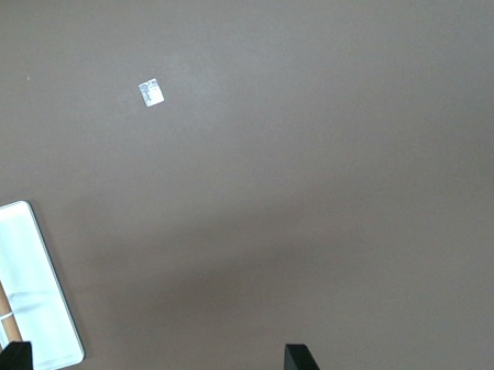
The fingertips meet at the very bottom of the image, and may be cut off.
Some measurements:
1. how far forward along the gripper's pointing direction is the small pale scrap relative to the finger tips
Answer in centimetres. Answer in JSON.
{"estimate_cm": 40.6}
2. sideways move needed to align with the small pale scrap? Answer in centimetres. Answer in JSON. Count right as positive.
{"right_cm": -3.7}
